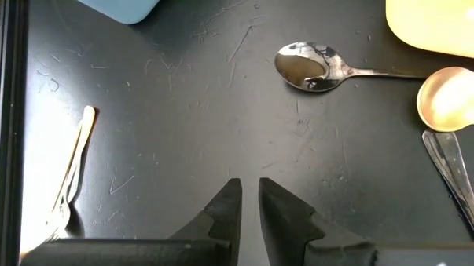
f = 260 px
Compared with the jaws, the silver spoon located at (x=307, y=68) is further to the right in the image.
In terms of distance from the viewer, the gold spoon bowl located at (x=445, y=100) is, compared with the tan wooden utensil located at (x=76, y=157), closer.
direction to move the silver spoon located at (x=307, y=68) to reach the tan wooden utensil located at (x=76, y=157), left or right: left
